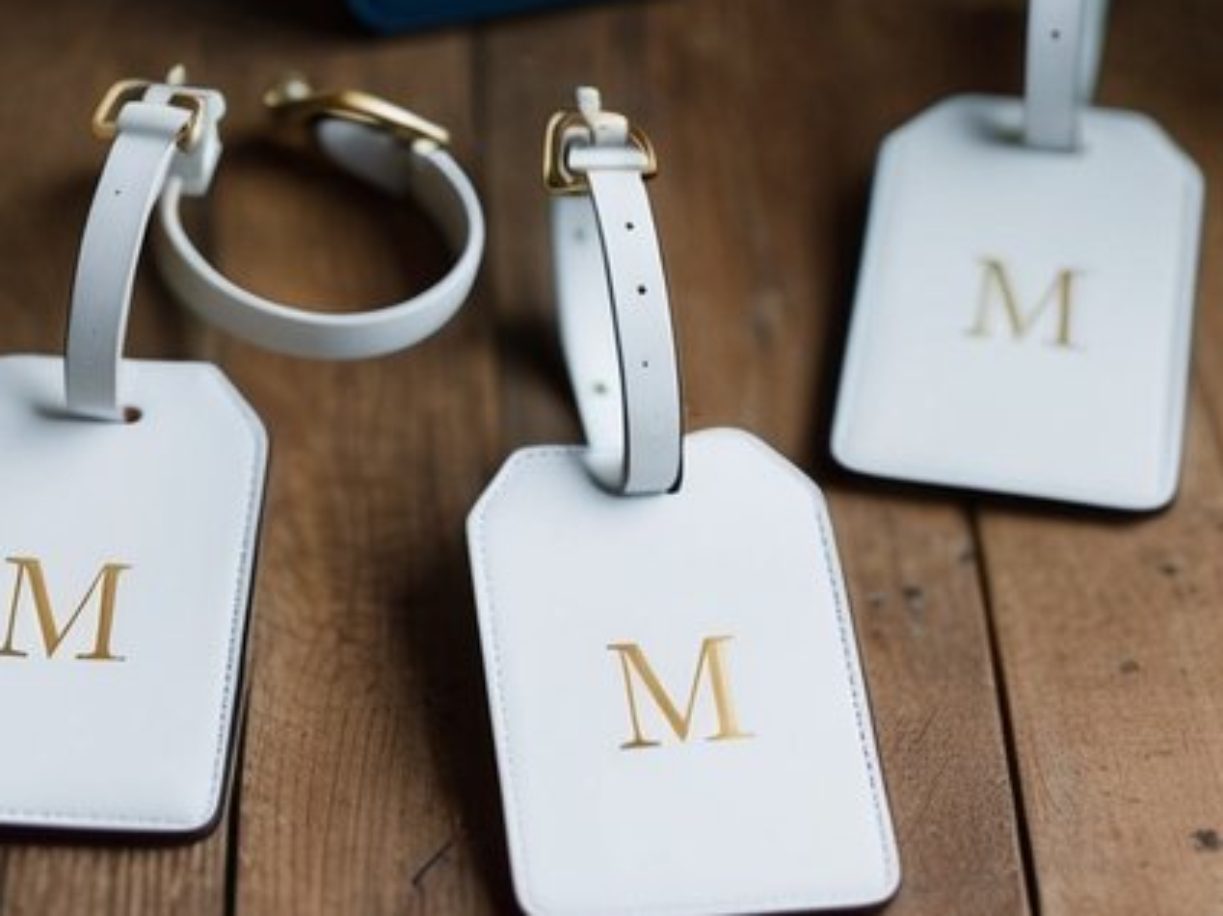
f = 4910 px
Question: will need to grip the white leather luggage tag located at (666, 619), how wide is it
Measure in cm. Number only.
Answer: 6.6

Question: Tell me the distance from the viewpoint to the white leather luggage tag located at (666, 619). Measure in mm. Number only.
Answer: 905

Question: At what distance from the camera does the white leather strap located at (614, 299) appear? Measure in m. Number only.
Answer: 0.904

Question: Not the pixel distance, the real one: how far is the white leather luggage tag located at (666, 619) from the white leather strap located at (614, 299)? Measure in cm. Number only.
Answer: 6.0

